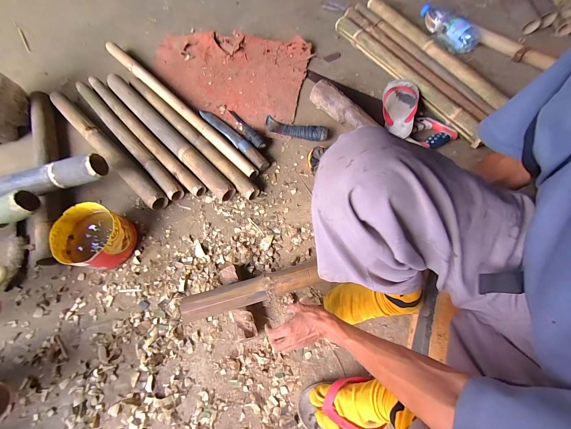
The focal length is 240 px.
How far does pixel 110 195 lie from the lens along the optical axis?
0.710 meters

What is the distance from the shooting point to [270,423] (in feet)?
1.587

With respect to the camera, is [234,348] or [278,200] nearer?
[234,348]

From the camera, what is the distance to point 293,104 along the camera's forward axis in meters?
0.773

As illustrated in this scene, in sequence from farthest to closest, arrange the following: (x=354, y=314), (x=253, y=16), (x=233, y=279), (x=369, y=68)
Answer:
(x=253, y=16), (x=369, y=68), (x=233, y=279), (x=354, y=314)

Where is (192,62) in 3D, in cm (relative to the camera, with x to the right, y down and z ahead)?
(-34.3, -55.6, 88.8)

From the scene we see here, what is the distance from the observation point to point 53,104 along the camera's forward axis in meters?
0.805

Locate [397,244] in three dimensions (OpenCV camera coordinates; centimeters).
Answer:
(10.2, 2.7, 22.1)

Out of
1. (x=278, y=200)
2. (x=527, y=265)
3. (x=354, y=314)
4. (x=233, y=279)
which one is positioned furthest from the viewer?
(x=278, y=200)

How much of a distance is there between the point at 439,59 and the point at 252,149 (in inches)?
24.59

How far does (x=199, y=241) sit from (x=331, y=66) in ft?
2.312

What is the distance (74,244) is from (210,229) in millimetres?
330

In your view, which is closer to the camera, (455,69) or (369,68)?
(455,69)

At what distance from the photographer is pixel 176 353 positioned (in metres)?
0.536

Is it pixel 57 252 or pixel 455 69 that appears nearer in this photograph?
pixel 57 252

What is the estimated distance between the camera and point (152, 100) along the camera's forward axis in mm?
777

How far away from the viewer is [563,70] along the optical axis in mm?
239

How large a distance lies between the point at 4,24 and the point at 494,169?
6.707 feet

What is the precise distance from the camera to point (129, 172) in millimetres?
671

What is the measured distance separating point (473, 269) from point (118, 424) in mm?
699

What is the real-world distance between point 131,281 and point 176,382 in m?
0.261

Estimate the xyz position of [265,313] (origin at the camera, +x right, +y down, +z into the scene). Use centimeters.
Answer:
(-4.8, 22.9, 56.3)

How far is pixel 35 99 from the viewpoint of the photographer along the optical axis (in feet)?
2.597
